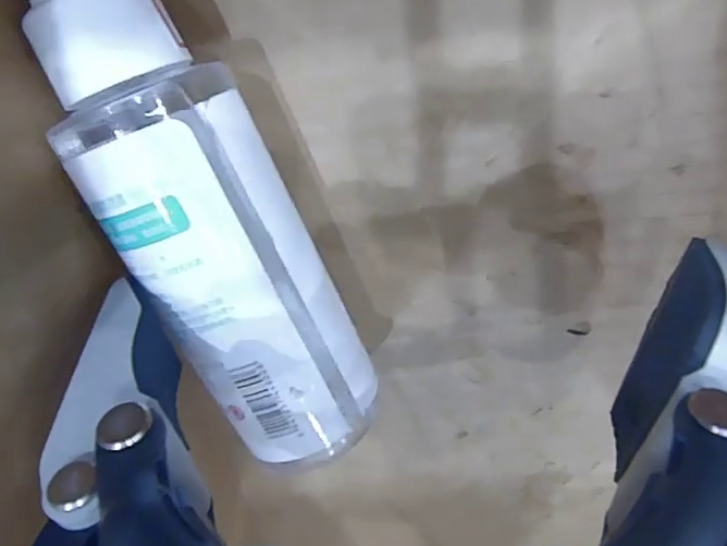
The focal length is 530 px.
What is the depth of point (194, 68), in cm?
11.2
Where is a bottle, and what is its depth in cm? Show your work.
Location: (161, 149)
Edge pixels: (88, 206), (247, 111)
Size in pixels = sqrt((247 - 88)^2 + (206 - 111)^2) = 185 px
True size ≈ 3.9 cm
Distance from the camera = focal length * true size / size in pixels = 530 * 3.9 / 185 = 11.2 cm
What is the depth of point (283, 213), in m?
0.123
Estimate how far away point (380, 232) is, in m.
0.150
